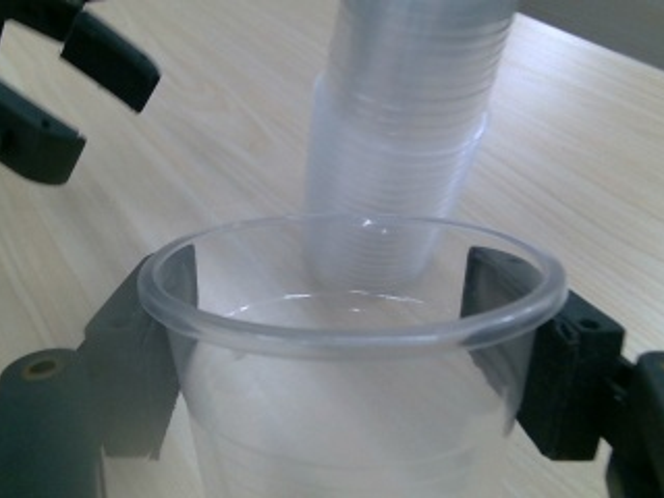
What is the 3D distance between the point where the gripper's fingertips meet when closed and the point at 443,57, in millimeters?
83

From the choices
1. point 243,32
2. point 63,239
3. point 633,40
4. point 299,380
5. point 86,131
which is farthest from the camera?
point 633,40

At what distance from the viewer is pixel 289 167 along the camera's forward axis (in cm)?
29.1

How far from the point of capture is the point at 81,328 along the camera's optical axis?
0.20m

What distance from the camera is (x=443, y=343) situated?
0.06 m

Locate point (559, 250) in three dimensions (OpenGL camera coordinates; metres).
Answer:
(0.128, -0.001, -0.268)

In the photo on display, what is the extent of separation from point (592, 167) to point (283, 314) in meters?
0.27

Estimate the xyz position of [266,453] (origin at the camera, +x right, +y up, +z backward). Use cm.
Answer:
(-1.0, -3.1, -6.7)

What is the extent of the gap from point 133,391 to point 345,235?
0.09 metres

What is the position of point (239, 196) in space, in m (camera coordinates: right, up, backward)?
(-0.056, 0.032, -0.269)

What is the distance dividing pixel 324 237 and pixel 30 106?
0.10 m

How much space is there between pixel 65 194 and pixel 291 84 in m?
0.19

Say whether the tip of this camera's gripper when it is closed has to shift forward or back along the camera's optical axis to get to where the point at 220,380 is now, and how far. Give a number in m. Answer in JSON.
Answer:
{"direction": "back", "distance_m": 0.047}

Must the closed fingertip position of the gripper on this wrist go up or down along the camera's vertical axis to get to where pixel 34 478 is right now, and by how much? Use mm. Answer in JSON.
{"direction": "down", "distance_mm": 18}

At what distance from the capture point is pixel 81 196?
25.6cm

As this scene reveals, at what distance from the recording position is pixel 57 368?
0.06 metres

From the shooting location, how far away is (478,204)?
0.29 metres

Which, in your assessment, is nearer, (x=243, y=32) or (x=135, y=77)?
(x=135, y=77)

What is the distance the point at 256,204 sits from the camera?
0.871ft

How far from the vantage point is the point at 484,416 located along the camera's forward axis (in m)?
0.07

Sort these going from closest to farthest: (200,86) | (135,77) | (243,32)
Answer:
(135,77) → (200,86) → (243,32)

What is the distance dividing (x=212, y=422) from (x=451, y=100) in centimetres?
13.0

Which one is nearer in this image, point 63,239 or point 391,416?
point 391,416

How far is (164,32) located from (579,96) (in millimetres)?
363

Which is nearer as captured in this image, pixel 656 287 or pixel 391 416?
pixel 391 416

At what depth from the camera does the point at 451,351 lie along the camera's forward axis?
0.06 m

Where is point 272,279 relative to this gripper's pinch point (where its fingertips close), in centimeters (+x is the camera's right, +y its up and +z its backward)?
(-1.7, -0.3, -3.1)
